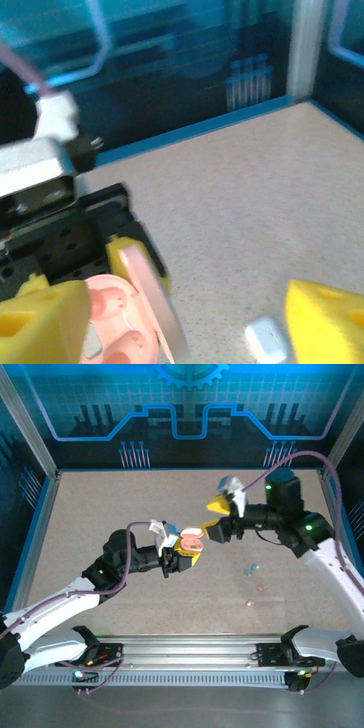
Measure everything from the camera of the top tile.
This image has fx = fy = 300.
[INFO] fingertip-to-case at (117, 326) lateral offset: 1.4 inches to the left
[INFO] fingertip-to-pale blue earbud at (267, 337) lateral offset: 4.4 inches to the right
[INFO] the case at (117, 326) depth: 6.0 inches
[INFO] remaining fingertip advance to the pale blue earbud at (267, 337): 7.8 inches
